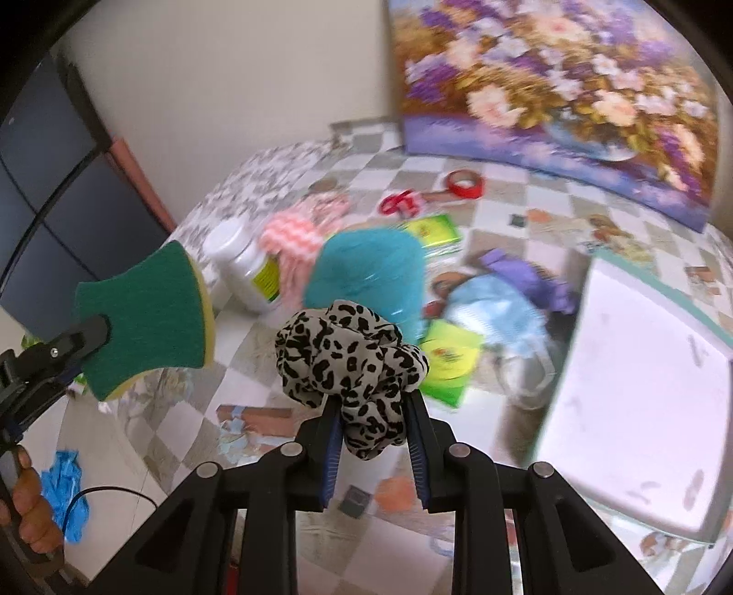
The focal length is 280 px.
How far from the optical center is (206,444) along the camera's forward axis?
0.232 metres

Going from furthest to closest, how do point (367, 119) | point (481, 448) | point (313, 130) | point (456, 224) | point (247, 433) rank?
point (313, 130)
point (367, 119)
point (456, 224)
point (247, 433)
point (481, 448)

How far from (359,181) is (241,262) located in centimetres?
25.3

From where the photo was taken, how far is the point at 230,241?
22.1 centimetres

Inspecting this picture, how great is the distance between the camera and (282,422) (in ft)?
0.754

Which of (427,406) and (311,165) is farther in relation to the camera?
(311,165)

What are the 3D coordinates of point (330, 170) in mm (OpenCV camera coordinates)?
(-74, -273, 449)

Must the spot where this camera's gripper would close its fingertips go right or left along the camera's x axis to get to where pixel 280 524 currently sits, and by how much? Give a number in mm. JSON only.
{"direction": "left", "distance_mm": 21}

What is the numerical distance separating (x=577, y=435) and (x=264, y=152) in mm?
835

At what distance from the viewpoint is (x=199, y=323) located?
0.409 feet

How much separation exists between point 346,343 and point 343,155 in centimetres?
49.7

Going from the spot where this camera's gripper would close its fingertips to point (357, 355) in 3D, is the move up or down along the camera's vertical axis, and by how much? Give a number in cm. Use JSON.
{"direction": "up", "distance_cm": 2.4}

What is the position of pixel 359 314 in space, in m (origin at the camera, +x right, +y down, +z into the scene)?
(-0.005, -0.004, 0.125)

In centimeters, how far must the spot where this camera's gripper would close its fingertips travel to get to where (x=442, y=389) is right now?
8.3

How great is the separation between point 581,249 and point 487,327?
17.8cm

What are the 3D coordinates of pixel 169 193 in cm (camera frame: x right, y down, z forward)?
(-96.3, -61.6, 98.1)

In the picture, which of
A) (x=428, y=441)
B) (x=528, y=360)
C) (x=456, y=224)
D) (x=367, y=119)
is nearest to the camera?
(x=428, y=441)

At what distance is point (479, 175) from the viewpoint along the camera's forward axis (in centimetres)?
32.9

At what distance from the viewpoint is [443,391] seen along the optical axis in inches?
7.64

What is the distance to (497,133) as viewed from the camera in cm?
32.9

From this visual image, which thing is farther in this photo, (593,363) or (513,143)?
(513,143)

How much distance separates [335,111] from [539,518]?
0.693 meters

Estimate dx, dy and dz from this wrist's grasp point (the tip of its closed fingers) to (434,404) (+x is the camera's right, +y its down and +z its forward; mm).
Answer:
(49, 28, 82)

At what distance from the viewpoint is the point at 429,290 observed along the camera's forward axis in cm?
26.8

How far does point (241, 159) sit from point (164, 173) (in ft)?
1.863

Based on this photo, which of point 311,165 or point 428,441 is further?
point 311,165

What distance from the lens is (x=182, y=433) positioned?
243 millimetres
